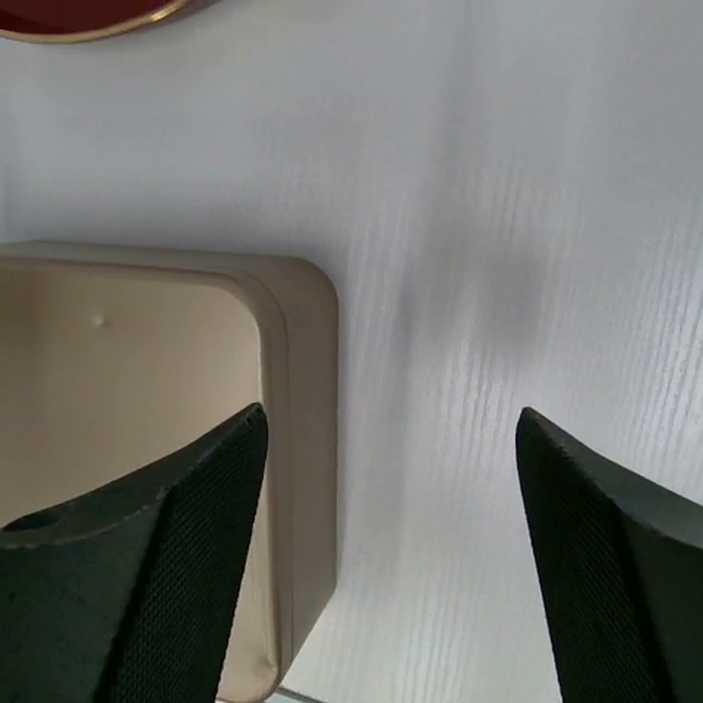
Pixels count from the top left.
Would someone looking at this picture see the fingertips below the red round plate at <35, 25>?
yes
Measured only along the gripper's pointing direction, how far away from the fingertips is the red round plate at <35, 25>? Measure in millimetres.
approx. 178 millimetres
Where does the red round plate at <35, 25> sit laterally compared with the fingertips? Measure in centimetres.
left by 15.3 centimetres
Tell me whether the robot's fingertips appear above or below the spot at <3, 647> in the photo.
above
